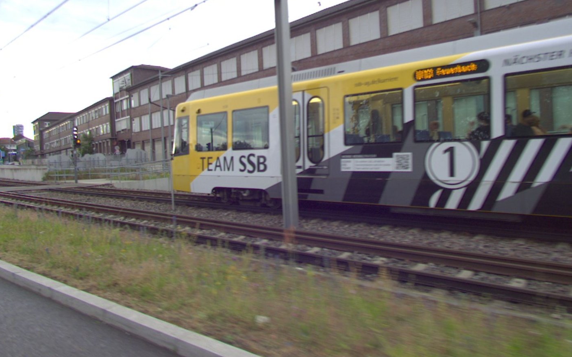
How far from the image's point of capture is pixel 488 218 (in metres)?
7.78

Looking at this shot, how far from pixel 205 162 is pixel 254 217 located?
2407 mm

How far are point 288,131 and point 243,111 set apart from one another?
2312 mm

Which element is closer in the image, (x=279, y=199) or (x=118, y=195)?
(x=279, y=199)

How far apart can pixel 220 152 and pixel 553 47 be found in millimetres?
9795

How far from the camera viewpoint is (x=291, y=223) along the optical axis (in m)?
9.95

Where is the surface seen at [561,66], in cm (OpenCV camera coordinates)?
(461, -183, 681)

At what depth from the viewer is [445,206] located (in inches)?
321

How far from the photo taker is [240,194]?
39.4 ft

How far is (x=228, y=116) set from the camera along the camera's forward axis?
11981 millimetres

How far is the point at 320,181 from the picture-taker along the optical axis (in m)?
9.97

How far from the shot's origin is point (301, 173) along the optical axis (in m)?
10.3

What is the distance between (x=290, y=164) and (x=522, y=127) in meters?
4.87

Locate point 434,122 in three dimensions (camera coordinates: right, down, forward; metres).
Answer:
(3.49, -1.30, 9.59)

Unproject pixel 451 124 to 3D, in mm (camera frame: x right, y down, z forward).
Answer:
(4226, -1334, 10382)

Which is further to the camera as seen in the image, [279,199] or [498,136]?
[279,199]

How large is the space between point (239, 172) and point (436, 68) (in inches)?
237

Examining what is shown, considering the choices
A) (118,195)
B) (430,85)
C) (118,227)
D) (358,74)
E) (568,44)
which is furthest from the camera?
(118,195)

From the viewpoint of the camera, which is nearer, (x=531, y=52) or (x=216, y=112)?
(x=531, y=52)

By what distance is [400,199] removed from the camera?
873 centimetres

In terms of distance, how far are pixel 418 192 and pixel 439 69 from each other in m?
2.47

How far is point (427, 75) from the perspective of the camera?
822 centimetres

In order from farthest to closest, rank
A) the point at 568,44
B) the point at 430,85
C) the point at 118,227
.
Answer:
the point at 118,227, the point at 430,85, the point at 568,44
